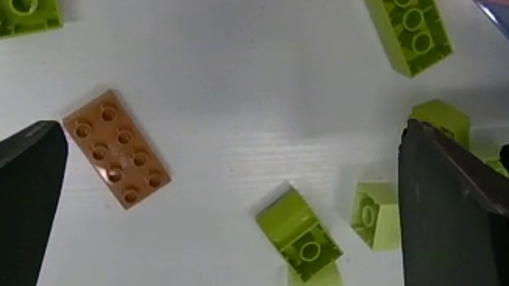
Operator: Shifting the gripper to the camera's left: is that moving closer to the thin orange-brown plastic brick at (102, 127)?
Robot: Yes.
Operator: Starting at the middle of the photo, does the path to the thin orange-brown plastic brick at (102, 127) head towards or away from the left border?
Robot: Towards.
